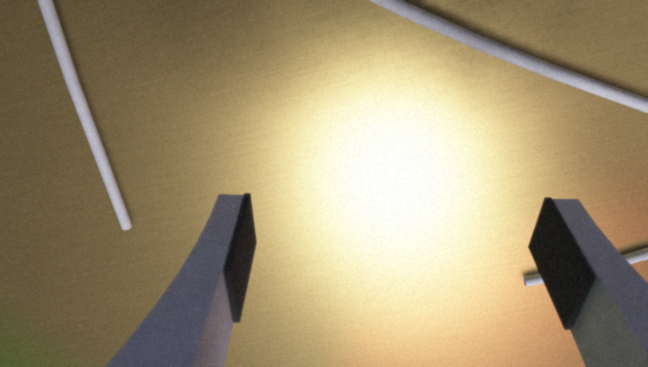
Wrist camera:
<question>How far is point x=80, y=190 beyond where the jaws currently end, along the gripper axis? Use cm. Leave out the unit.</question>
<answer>4.3</answer>
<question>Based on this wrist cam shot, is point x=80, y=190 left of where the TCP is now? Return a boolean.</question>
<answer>True</answer>
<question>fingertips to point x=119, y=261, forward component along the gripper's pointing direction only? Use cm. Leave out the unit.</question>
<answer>4.0</answer>
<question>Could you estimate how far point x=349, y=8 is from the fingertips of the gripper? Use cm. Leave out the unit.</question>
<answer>6.1</answer>
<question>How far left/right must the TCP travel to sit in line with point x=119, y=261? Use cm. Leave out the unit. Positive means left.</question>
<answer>9.7</answer>
